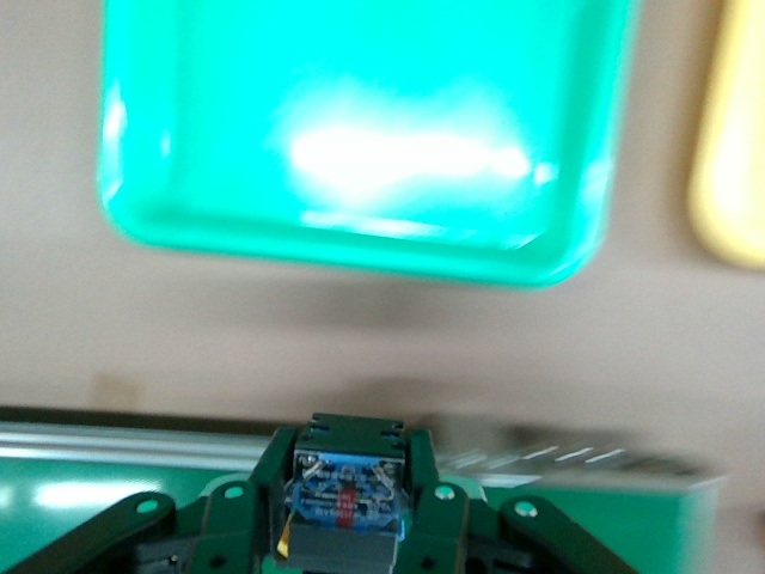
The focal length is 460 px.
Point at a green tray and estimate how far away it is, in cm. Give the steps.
Location: (432, 138)
Opposite edges: (101, 142), (614, 142)
Size in the image = 614 - 101 = 513 px
Actual size ≈ 25.9 cm
Depth = focal length × actual size / size in the image = 460 × 25.9 / 513 = 23.2 cm
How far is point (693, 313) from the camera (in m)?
0.253
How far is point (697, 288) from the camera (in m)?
0.251
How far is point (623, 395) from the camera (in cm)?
26.1
